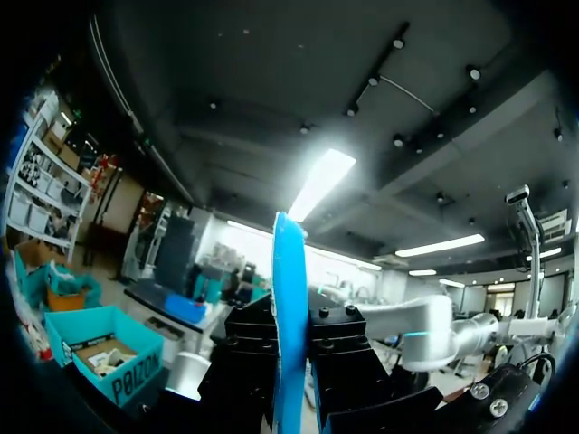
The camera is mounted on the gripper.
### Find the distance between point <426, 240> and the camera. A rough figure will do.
It's about 12 ft away.

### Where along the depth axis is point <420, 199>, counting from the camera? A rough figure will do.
About 9 ft.

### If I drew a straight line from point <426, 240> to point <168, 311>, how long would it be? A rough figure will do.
About 15 ft apart.

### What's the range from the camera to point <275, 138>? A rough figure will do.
8 ft or so.

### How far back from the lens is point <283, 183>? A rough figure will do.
Point <283, 183> sits about 12 ft away.

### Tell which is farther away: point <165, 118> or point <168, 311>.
Farther: point <165, 118>

